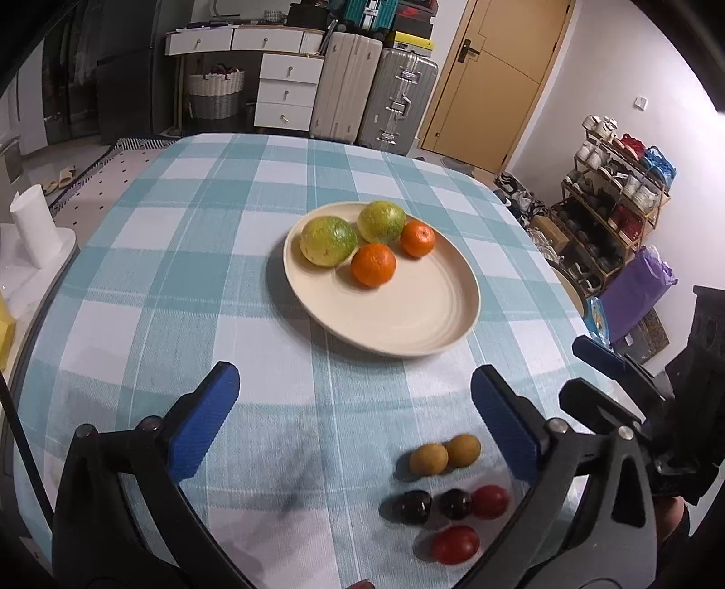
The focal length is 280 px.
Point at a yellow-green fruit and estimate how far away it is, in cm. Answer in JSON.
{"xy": [429, 461], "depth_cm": 15.0}
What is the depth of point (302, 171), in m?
0.399
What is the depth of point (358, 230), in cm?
31.6
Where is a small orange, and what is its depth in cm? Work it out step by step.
Position in the image: (374, 264)
Opposite edges: (358, 280), (390, 249)
Size in the image = √((390 − 358)² + (280 − 249)²) = 45 px
Physical size ≈ 4.1 cm
Depth = focal length × physical size ÷ size in the image = 280 × 4.1 ÷ 45 = 25.5 cm
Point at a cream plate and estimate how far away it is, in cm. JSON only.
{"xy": [429, 305], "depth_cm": 27.0}
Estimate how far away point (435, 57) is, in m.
1.488
